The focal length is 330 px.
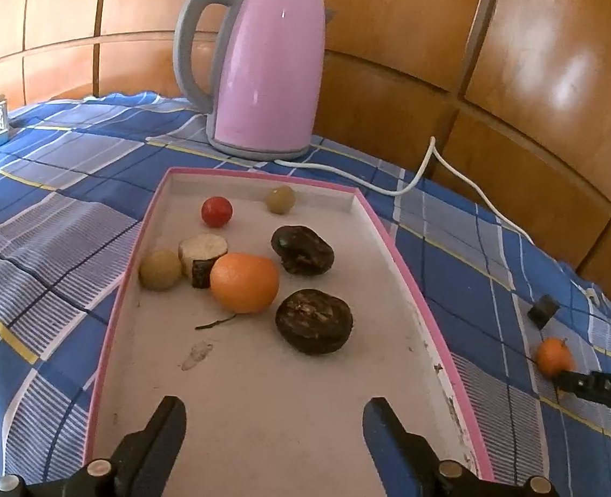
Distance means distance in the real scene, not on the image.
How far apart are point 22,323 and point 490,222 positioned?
1.905 feet

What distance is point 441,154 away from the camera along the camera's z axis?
1.728 feet

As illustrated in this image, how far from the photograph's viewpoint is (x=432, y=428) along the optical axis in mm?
168

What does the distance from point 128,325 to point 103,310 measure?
0.028 meters

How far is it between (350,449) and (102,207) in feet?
0.949

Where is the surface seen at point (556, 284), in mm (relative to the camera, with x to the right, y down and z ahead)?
(378, 31, 391)

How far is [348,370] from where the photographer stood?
0.621ft

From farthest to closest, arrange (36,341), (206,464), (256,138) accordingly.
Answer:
(256,138) → (36,341) → (206,464)

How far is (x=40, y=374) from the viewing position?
13.3cm

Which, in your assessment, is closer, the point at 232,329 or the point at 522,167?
the point at 232,329

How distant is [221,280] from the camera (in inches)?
7.35

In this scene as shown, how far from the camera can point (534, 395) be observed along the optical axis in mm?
223

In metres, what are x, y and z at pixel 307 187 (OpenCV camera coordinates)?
(0.003, -0.061, 0.328)

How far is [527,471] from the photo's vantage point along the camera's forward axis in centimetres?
15.7

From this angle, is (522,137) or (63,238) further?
(522,137)

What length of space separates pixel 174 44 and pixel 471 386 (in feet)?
1.501

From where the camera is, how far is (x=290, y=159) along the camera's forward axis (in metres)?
0.439

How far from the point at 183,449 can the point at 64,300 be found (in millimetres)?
132

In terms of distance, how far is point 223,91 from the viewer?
377mm

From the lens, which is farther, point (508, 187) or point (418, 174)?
point (508, 187)

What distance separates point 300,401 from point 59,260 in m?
0.204

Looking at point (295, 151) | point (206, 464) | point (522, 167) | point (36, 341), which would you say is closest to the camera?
point (206, 464)

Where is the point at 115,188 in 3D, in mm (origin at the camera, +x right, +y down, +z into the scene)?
(-194, -71, 305)
